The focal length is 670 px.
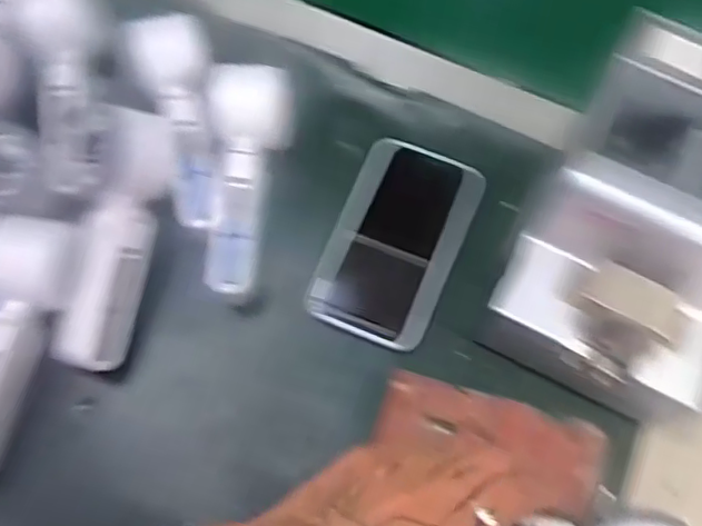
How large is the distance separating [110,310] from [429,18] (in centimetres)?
118.2

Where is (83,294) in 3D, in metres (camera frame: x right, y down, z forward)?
(-0.169, 0.020, 0.432)

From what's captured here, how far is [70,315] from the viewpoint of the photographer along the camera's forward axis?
0.434m

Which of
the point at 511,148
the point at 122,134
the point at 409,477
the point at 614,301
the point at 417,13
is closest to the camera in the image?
the point at 409,477

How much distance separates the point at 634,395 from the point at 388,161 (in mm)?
232

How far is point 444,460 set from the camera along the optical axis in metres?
0.331

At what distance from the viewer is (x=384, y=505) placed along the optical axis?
0.313 m

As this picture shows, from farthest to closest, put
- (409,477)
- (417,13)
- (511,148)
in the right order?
(417,13) → (511,148) → (409,477)

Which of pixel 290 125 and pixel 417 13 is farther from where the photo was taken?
pixel 417 13

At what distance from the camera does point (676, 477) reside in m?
0.428

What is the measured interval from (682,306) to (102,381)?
359mm

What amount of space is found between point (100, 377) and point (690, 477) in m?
0.388

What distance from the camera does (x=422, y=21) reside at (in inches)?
56.06

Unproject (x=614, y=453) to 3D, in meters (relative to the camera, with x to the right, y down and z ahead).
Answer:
(0.169, 0.122, 0.429)

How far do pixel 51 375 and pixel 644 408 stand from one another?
15.08 inches

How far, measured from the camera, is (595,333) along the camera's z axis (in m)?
0.373

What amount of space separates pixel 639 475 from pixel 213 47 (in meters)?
0.412

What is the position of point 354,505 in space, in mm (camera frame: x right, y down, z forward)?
(2, 114, 316)

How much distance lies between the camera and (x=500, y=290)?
386mm

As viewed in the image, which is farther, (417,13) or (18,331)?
(417,13)

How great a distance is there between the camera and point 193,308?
475 mm

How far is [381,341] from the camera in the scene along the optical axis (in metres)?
0.450

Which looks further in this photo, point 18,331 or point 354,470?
point 18,331
